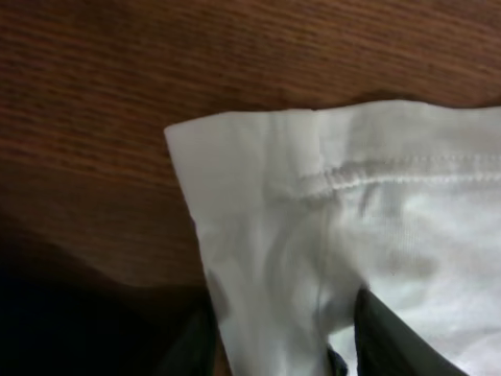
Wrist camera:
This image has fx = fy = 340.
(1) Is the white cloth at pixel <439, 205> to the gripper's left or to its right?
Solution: Right.
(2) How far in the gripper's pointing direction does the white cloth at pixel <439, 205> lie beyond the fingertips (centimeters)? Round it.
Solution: ~1 centimeter.
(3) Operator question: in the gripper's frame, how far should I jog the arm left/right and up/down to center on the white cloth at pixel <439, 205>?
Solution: The gripper should go 4.3 cm right and 2.7 cm up.
